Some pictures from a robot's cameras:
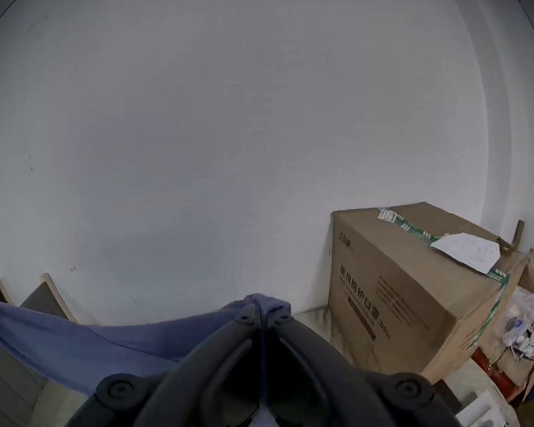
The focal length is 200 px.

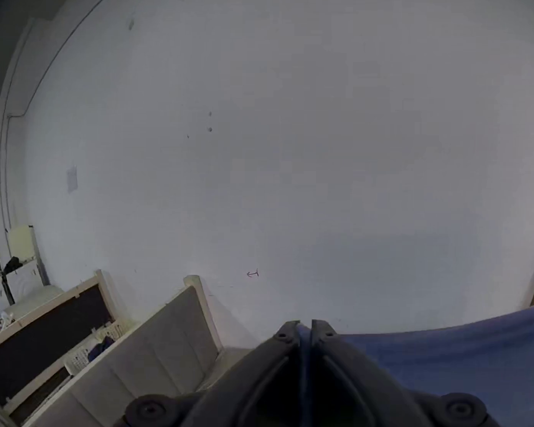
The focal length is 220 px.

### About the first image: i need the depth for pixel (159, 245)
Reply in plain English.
Roughly 73 cm.

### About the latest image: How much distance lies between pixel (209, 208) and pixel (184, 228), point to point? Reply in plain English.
Looks like 15 cm.

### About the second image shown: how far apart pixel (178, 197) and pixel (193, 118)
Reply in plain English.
The distance is about 31 cm.

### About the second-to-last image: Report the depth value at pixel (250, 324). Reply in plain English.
It's 8 cm away.

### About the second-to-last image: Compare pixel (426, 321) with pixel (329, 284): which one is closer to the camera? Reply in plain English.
Pretty sure it's pixel (426, 321).

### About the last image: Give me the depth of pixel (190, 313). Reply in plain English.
It's roughly 78 cm from the lens.

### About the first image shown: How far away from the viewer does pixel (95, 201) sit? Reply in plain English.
It's 63 cm away.

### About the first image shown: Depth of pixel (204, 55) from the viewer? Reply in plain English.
Pixel (204, 55) sits about 54 cm away.

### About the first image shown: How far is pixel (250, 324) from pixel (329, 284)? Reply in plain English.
Roughly 93 cm in a straight line.

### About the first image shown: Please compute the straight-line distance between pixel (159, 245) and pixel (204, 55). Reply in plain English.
Roughly 72 cm in a straight line.

